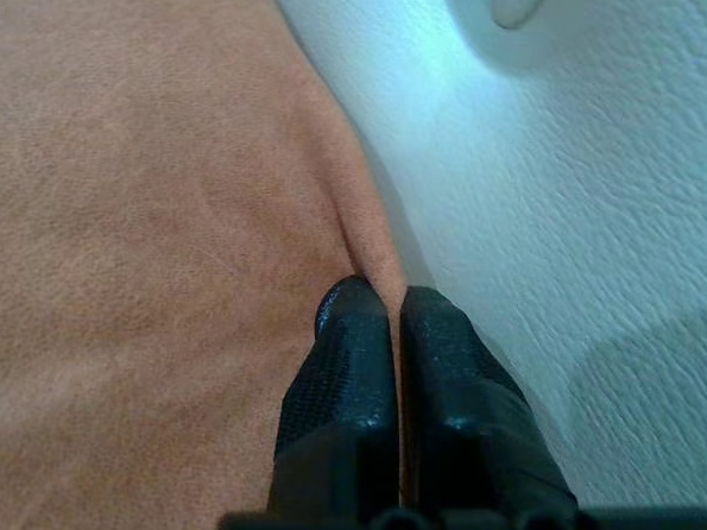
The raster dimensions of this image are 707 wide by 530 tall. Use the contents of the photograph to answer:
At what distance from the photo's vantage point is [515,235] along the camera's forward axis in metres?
0.096

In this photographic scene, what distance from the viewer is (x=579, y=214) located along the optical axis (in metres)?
0.084

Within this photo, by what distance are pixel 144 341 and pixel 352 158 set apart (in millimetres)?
58

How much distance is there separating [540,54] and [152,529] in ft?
0.348

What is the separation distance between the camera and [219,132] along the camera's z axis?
10.9 cm

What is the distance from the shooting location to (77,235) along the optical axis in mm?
94

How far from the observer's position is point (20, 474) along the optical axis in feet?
0.264

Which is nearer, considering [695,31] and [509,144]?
[695,31]

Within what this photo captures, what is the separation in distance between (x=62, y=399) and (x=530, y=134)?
9.8 cm

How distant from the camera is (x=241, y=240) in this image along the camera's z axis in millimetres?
103

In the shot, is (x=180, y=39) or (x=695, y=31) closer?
(x=695, y=31)

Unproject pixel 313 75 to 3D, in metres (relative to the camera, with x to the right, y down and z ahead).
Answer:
(-0.010, -0.047, 0.119)

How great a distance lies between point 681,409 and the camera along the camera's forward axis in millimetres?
77

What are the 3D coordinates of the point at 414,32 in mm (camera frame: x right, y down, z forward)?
(14, -55, 115)

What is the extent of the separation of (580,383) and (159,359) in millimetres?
80

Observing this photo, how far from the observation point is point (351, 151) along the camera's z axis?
109mm

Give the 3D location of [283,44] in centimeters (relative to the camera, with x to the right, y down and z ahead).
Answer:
(-1.8, -5.6, 12.3)

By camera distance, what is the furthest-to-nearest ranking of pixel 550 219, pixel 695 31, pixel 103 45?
1. pixel 103 45
2. pixel 550 219
3. pixel 695 31

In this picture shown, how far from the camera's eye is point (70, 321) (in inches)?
3.52

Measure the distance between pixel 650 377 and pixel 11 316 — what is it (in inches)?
4.42

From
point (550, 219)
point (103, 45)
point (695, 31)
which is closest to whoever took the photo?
point (695, 31)

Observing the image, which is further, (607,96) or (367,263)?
(367,263)
